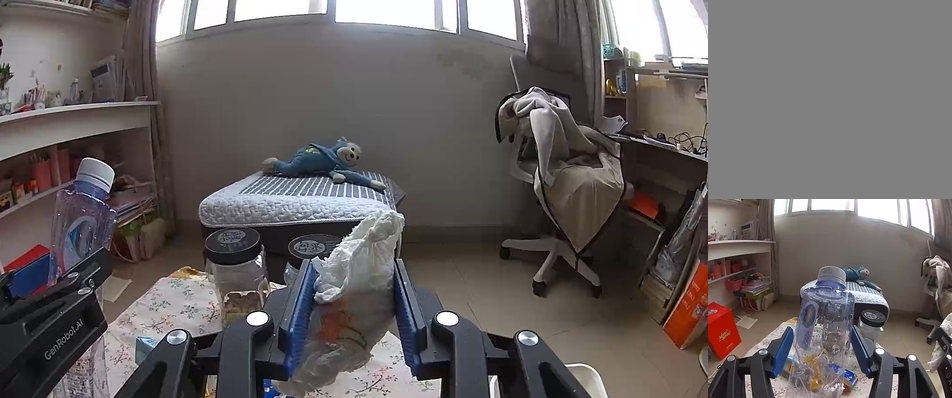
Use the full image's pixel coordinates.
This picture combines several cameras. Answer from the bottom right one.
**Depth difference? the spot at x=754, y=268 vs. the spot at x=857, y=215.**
Around 16.7 cm, I think.

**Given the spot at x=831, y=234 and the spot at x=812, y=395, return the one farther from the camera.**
The more distant is the spot at x=831, y=234.

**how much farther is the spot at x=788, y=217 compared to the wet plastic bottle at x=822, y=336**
About 95.9 cm.

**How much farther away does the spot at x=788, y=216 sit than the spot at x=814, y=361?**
Roughly 96.1 cm farther from the camera.

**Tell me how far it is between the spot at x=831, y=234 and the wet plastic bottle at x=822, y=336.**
Approximately 121.2 cm.

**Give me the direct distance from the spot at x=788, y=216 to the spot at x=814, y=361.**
It's about 146.1 cm.

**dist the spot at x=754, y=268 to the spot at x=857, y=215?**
It's about 130.1 cm.

